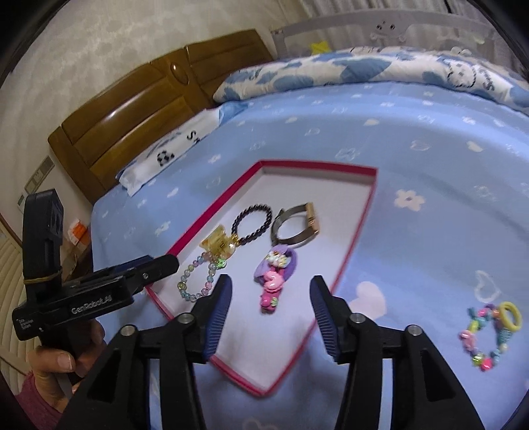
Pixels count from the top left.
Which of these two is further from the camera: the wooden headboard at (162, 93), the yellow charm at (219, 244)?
wooden headboard
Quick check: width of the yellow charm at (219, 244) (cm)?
3.8
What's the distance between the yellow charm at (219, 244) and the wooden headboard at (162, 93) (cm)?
119.5
